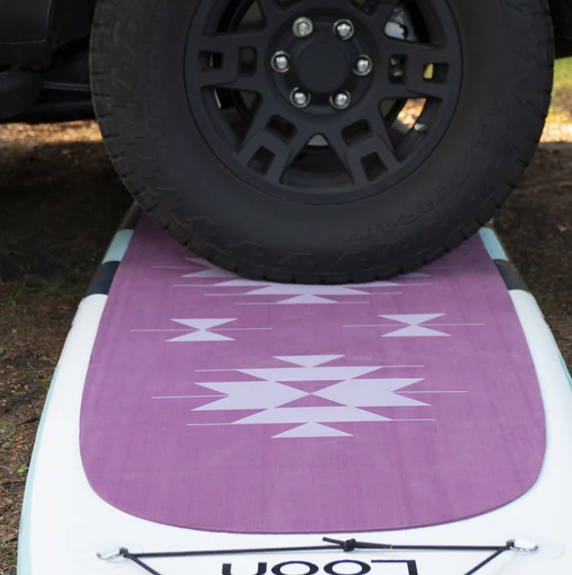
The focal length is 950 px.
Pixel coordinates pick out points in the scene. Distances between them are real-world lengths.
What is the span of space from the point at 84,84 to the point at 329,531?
1.53 meters

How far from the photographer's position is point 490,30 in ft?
7.70

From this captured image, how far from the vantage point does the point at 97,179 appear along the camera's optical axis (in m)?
4.02

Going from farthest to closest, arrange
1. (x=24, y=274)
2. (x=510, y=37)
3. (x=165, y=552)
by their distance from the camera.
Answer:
(x=24, y=274)
(x=510, y=37)
(x=165, y=552)

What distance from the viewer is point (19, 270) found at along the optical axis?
323 centimetres

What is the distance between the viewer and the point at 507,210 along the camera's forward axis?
3.68m

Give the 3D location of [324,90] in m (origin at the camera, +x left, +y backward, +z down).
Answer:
(-0.10, -2.42, -0.50)

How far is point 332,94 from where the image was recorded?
2444 millimetres

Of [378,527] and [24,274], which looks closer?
[378,527]

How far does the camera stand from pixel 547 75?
7.81 ft

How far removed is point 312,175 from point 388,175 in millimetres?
228

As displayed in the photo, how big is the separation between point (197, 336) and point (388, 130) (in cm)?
88

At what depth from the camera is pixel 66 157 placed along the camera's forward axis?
4.32 meters

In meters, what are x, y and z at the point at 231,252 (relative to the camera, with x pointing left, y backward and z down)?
(0.14, -2.50, -0.09)

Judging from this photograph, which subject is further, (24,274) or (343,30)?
(24,274)

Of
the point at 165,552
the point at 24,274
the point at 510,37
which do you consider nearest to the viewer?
the point at 165,552

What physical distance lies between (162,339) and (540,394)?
0.89 metres

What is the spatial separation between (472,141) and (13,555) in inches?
57.6

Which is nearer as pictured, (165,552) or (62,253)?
(165,552)

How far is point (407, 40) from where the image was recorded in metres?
2.44

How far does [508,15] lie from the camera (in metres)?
2.34

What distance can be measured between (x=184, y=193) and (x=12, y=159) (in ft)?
7.05

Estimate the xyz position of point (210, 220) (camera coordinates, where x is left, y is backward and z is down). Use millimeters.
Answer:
(195, -2458, -173)
